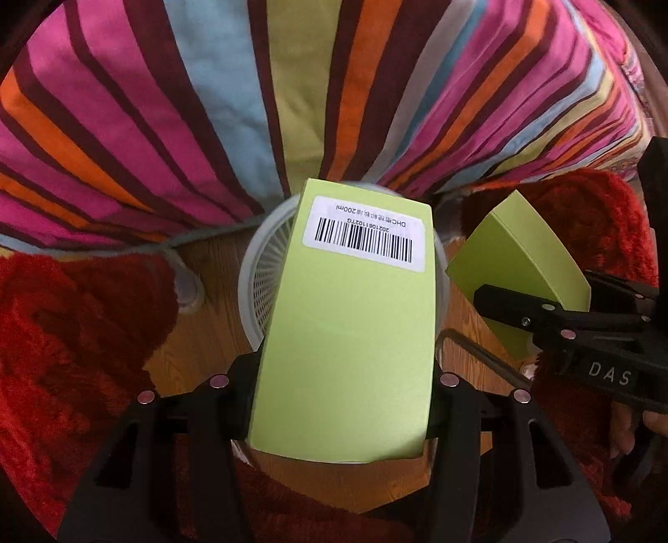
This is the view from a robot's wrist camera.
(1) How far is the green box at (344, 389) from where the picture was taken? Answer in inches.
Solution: 2.4
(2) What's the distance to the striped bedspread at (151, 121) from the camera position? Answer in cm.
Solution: 8.8
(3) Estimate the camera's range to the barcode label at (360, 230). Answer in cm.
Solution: 7.5
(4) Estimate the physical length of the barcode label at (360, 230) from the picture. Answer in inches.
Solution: 1.4
